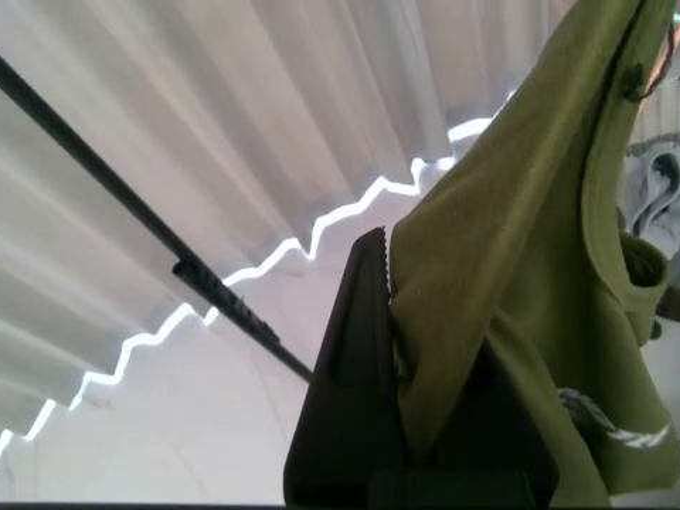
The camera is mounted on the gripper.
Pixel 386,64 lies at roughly one hundred twenty-seven centimetres from the camera.
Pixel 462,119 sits one hundred fifty-six centimetres from the camera.
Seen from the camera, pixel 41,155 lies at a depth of one hundred seven centimetres.
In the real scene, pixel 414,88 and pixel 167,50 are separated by sixty-nine centimetres, point to point.
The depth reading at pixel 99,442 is one hundred forty-two centimetres.
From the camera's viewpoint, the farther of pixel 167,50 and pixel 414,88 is pixel 414,88.
